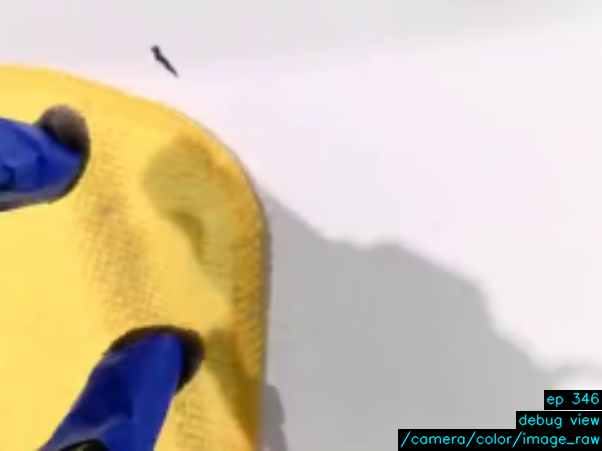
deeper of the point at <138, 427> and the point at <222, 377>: the point at <222, 377>
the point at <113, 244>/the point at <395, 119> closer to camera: the point at <395, 119>
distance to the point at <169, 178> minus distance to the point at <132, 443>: 5 cm
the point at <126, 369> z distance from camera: 12 cm
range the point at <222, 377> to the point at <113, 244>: 4 cm
